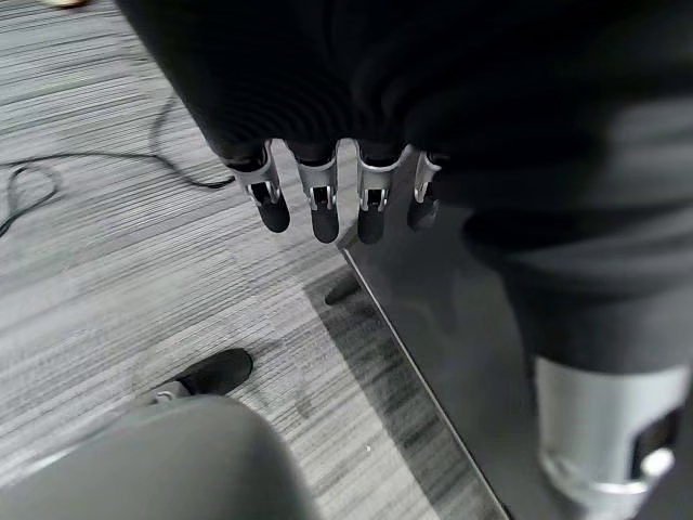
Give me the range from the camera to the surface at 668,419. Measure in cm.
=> Along the camera's viewing axis, the surface at 668,419 is 7.4 cm out.
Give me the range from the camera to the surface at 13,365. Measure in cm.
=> Along the camera's viewing axis, the surface at 13,365 is 47.6 cm out.
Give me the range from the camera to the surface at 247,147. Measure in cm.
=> Along the camera's viewing axis, the surface at 247,147 is 9.0 cm out.
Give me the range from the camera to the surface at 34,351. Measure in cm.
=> Along the camera's viewing axis, the surface at 34,351 is 48.8 cm out.
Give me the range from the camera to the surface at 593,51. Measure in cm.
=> Along the camera's viewing axis, the surface at 593,51 is 4.0 cm out.
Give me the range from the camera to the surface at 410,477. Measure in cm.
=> Along the camera's viewing axis, the surface at 410,477 is 61.6 cm out.
